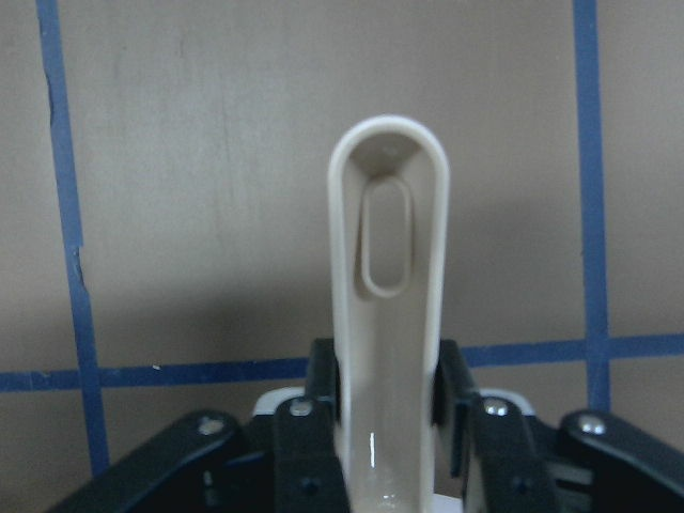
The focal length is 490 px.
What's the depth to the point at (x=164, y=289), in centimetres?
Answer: The camera is 23.5 cm from the point at (x=164, y=289).
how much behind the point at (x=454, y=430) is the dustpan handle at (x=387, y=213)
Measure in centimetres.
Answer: The dustpan handle at (x=387, y=213) sits 10.7 cm further back.
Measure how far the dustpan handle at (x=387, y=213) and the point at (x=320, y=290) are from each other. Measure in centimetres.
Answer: Somewhere around 4.7 cm.
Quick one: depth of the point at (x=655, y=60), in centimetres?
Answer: Depth: 21.5 cm.
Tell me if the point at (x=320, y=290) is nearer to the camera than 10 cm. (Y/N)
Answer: N
